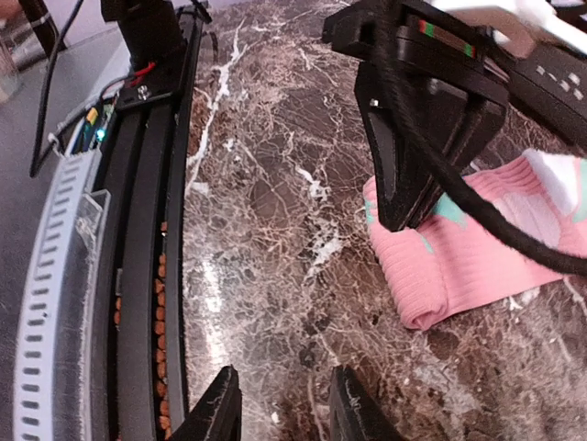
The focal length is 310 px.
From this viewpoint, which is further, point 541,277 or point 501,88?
point 541,277

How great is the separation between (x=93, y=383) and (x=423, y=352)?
0.573 feet

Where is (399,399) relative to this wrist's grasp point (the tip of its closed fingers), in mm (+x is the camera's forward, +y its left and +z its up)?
(30, -53, -31)

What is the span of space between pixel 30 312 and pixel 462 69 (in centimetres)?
27.5

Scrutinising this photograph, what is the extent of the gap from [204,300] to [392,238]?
0.103m

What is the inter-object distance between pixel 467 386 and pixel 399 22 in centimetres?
16.2

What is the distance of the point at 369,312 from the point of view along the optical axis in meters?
0.148

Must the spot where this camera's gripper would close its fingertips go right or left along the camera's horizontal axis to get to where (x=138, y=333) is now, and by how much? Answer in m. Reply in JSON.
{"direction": "left", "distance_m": 0.080}

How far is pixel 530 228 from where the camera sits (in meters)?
0.148

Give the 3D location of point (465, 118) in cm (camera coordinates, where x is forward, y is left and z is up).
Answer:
(11.9, -8.0, 4.6)

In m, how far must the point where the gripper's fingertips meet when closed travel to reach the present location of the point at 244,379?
0.052

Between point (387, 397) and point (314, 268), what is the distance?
7.6cm

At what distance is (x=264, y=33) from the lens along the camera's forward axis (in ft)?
1.062

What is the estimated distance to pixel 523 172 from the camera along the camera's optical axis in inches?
6.54

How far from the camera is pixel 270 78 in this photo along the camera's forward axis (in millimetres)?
265

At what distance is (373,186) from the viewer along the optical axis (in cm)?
18.0

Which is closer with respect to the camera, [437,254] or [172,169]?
[437,254]

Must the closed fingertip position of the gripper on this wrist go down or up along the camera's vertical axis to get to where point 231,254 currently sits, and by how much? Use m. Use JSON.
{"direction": "up", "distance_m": 0.033}

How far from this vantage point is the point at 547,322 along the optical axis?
12.9 centimetres

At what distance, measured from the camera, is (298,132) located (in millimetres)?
221

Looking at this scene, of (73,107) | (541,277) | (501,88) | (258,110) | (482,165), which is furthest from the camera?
(73,107)

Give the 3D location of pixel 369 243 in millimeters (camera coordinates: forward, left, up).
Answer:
(169, -46, -13)

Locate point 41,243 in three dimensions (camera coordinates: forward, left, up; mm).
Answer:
(186, 182, -17)

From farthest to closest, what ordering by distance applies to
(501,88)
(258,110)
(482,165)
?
(258,110) > (482,165) > (501,88)

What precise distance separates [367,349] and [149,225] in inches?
5.82

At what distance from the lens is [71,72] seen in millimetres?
349

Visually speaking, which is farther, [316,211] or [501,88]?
[316,211]
